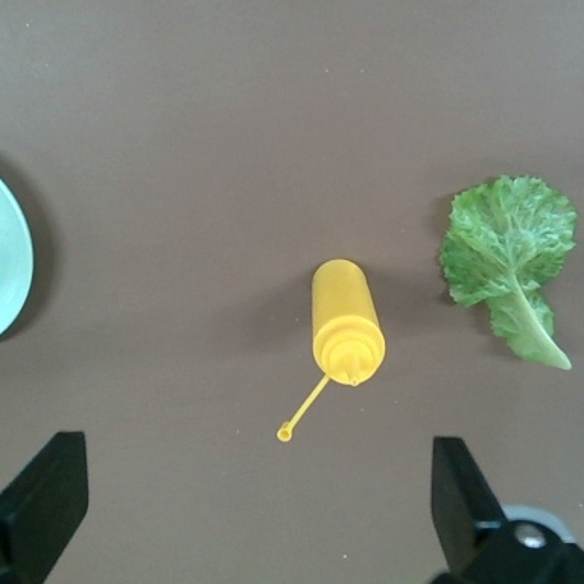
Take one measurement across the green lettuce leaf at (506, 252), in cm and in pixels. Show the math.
Physical span: about 13.8 cm
Edges: (504, 338), (509, 178)
Span in the image = sqrt((509 - 504)^2 + (338 - 178)^2) = 160 px
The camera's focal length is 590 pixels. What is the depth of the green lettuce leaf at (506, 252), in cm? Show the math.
Distance = focal length * physical span / span in the image = 590 * 13.8 / 160 = 50.9 cm
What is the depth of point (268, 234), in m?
0.512
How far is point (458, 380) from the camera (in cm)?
54.7
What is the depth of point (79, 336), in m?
0.541
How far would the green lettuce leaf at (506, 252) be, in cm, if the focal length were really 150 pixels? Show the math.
Distance = focal length * physical span / span in the image = 150 * 13.8 / 160 = 12.9 cm
